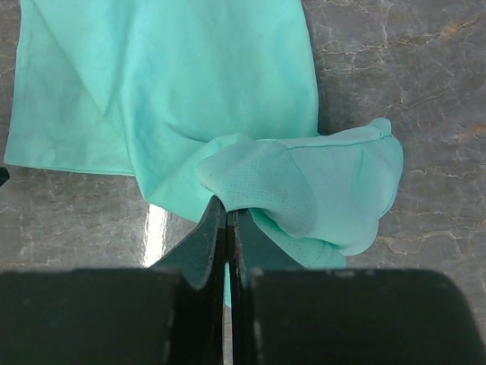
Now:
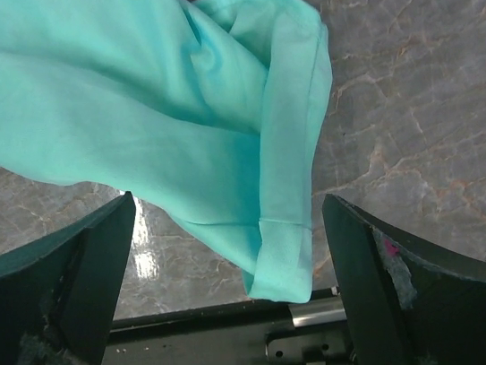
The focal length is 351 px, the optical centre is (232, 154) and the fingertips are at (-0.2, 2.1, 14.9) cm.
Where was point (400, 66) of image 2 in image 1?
[479, 233]
